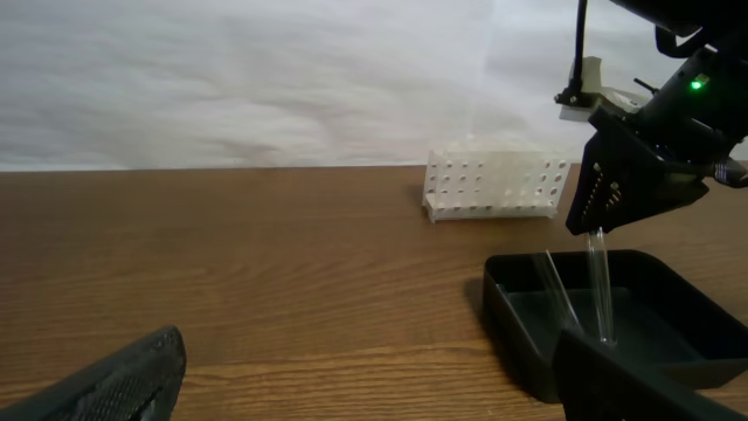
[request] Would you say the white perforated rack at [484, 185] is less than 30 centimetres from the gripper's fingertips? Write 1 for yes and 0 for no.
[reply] 0
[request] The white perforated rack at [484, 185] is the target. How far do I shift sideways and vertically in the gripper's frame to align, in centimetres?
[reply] Aligning the claw with the white perforated rack at [484, 185] in the end effector's frame takes 12.8 centimetres to the right and 11.4 centimetres down.
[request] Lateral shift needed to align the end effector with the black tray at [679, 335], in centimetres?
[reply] 27.3 centimetres to the right to line up with the black tray at [679, 335].
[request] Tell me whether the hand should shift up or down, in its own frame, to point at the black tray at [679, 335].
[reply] For pointing at the black tray at [679, 335], the required vertical shift in the gripper frame is down.
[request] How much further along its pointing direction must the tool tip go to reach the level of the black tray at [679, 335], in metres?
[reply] 0.202 metres.
